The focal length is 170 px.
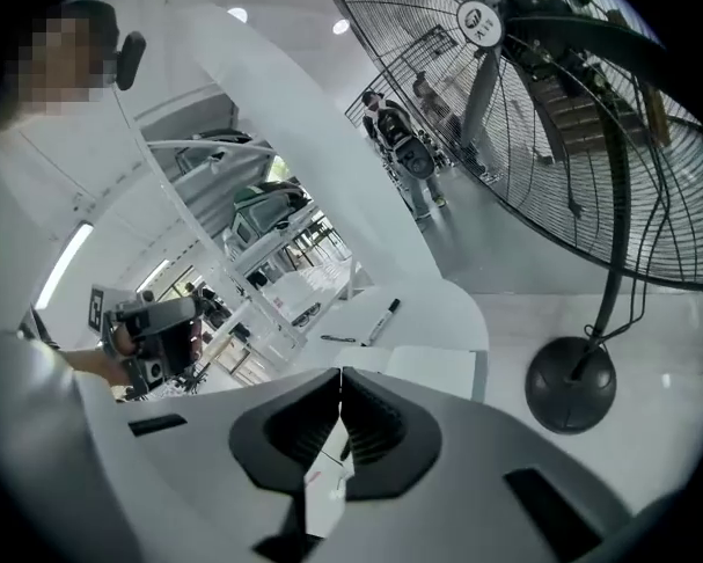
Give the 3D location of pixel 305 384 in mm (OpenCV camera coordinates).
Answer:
(-23, 51, 78)

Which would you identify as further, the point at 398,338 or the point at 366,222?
the point at 366,222

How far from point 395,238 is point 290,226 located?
436 millimetres

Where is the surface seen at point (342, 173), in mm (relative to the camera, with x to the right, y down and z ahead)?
(-31, -392, 572)

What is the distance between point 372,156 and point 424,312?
2.144 ft

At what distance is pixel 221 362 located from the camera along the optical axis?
1.482m

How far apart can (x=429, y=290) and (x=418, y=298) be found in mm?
33

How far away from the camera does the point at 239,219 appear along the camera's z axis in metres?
0.664

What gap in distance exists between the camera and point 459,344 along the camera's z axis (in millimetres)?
249

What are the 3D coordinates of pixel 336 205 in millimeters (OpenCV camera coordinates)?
(-60, -307, 671)

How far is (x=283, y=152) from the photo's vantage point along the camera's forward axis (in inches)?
23.66

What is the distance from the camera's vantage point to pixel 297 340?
0.693 metres

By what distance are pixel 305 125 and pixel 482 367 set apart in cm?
82.6

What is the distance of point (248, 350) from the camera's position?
1607 mm

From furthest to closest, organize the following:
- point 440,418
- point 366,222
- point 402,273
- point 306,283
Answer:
point 306,283 > point 402,273 > point 366,222 > point 440,418

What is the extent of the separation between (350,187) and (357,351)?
1.787 feet

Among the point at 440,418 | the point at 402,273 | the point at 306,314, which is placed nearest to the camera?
the point at 440,418

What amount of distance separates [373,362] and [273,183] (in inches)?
33.60

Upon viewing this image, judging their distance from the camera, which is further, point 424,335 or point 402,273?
point 402,273

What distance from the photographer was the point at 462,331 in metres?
0.263

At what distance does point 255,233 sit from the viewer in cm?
67.6

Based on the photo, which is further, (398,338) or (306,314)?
(306,314)

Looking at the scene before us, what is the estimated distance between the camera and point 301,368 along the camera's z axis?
0.456 meters
